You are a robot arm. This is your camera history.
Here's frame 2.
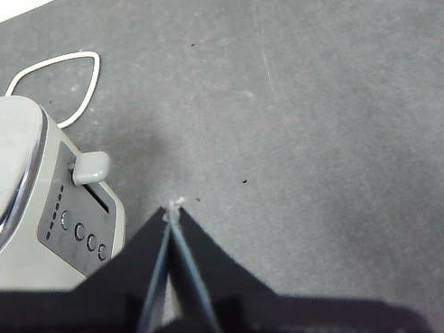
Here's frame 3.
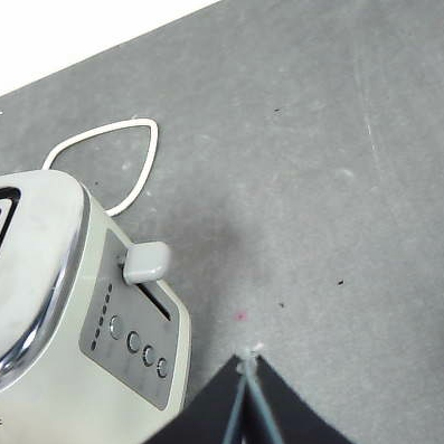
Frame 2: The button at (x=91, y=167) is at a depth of 32.1cm.
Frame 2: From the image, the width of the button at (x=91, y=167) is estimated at 2.9cm.
